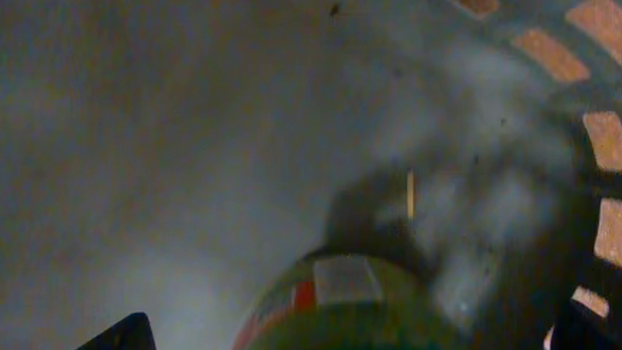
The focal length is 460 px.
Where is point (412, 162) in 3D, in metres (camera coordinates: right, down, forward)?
(0.031, -0.004, 0.140)

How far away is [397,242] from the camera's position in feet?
0.468

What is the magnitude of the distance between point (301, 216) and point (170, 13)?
0.070 meters

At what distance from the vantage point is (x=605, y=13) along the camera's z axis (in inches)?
3.50

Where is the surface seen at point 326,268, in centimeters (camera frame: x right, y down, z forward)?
(0.5, 2.6, 12.9)

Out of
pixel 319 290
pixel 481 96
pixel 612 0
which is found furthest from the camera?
pixel 481 96

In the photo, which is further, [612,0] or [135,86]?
[135,86]

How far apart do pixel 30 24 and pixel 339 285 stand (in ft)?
0.370

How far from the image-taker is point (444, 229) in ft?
0.466

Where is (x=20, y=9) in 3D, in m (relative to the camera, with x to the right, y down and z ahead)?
(-0.081, -0.047, 0.135)

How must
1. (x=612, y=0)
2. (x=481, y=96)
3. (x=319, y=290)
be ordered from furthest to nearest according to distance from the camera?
(x=481, y=96)
(x=319, y=290)
(x=612, y=0)

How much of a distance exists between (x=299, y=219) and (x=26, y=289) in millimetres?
85

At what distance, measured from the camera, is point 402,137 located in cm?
13.9

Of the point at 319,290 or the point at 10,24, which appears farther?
the point at 10,24

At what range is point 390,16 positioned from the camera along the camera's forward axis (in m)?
0.131

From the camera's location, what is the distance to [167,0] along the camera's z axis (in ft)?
0.441

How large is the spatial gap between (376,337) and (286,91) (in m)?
0.079

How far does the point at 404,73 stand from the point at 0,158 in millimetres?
121

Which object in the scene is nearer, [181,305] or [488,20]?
[488,20]

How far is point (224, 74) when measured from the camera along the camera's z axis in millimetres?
137

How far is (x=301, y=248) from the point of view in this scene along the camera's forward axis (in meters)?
0.143

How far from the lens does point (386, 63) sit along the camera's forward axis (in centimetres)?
13.6
